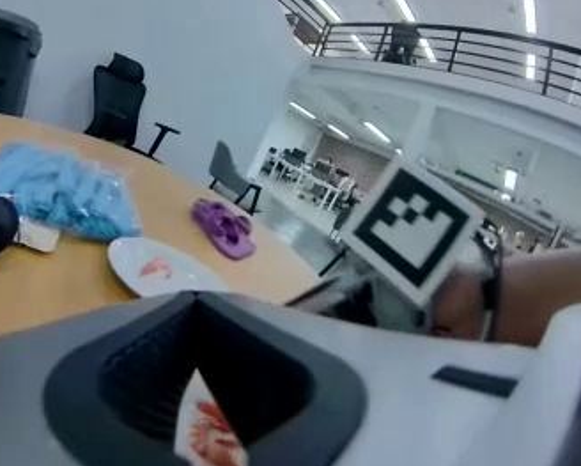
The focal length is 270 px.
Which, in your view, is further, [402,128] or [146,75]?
[402,128]

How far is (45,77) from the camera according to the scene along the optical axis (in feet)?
3.575

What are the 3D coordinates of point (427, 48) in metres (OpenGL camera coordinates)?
(2.292, 2.577, -3.510)

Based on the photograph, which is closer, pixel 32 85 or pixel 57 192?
pixel 57 192

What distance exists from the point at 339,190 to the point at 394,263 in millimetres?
5089

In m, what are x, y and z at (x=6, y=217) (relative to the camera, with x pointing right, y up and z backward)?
(-0.248, -0.003, -0.155)

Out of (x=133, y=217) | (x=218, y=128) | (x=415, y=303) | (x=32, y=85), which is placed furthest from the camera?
(x=218, y=128)

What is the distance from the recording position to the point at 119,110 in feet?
4.926

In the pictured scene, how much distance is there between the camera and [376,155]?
522.9 cm

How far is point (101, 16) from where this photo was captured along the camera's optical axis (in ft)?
3.740

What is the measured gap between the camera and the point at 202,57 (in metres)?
1.951

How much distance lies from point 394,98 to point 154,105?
3467mm

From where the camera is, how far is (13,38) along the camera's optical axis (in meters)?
0.548

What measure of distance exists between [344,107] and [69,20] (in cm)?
471.8

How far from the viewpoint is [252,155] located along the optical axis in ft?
10.339

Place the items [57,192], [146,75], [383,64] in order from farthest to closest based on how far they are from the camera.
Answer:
1. [383,64]
2. [146,75]
3. [57,192]

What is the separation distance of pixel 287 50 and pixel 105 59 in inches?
82.02

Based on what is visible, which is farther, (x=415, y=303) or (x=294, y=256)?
(x=294, y=256)

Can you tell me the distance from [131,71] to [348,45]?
13.400 ft

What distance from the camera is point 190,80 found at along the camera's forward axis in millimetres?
1993

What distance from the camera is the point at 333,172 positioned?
526.3 centimetres

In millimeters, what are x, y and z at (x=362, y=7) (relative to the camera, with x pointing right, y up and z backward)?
(1603, 3849, -3909)

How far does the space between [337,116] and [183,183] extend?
4962mm
